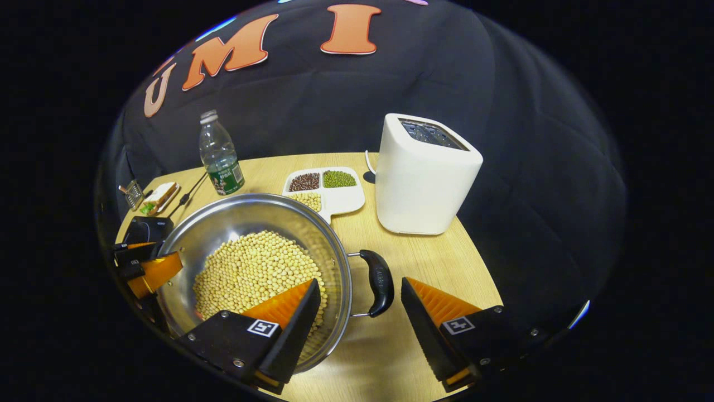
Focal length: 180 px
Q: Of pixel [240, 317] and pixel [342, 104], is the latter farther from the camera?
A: yes
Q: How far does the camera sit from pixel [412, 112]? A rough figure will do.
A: 49 cm
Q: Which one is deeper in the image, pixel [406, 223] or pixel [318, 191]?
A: pixel [318, 191]
